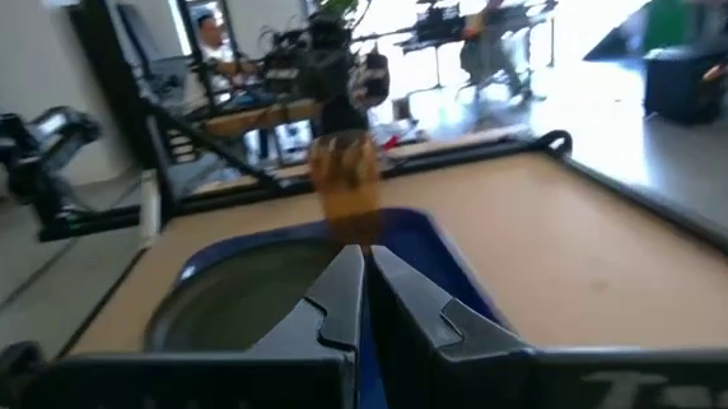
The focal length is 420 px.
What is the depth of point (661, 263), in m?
0.436
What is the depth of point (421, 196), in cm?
71.0
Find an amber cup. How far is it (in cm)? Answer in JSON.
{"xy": [344, 167], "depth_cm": 48.9}
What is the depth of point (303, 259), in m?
0.531
